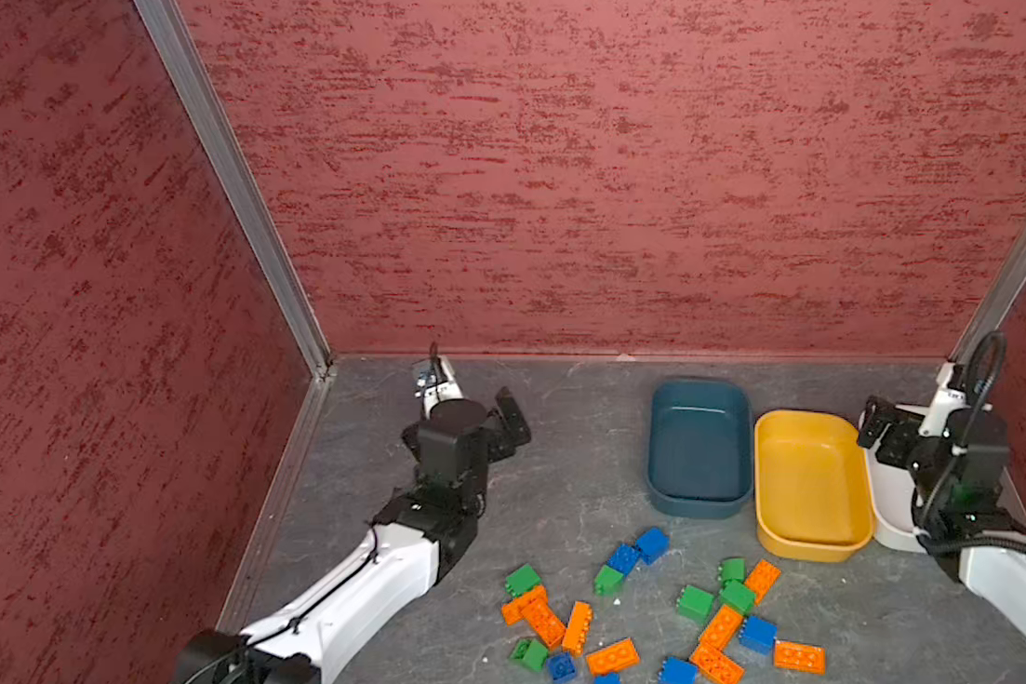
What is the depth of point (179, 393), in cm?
87.9
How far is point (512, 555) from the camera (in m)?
0.99
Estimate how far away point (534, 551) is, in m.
0.99
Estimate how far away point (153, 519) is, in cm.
83.6
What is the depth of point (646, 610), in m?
0.94
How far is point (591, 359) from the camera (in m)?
1.28
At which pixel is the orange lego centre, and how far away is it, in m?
(604, 663), 0.883 m
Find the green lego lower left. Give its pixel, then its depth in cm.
(531, 650), 87.0 cm
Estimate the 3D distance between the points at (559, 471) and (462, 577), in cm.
22.6
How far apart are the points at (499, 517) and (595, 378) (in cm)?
32.1
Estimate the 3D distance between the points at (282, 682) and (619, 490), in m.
0.67
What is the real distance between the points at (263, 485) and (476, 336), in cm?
43.8
